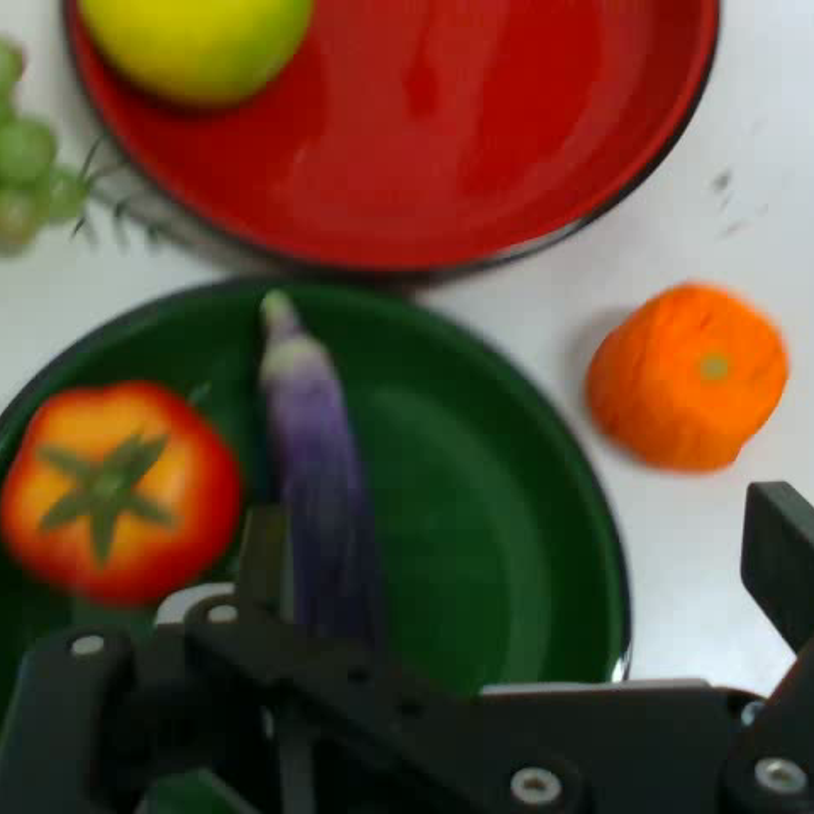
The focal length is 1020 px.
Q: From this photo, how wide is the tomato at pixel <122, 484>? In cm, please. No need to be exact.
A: ~7 cm.
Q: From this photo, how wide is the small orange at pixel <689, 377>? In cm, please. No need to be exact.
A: ~5 cm.
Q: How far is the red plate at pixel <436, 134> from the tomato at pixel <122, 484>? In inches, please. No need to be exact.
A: ~7 in.
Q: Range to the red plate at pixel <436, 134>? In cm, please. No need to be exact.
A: ~38 cm.
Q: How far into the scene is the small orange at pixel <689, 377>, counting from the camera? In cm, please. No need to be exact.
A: ~32 cm.
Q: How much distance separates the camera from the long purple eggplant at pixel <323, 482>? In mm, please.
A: ~322 mm.
